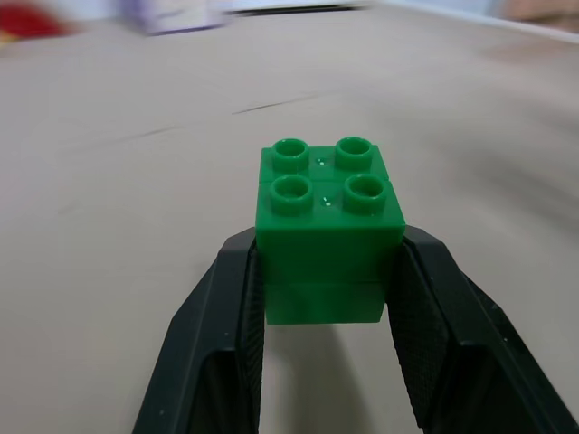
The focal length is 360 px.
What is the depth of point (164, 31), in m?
0.433
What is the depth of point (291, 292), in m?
0.092
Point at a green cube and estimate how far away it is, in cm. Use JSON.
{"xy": [330, 221], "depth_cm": 7.7}
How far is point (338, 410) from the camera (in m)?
0.099
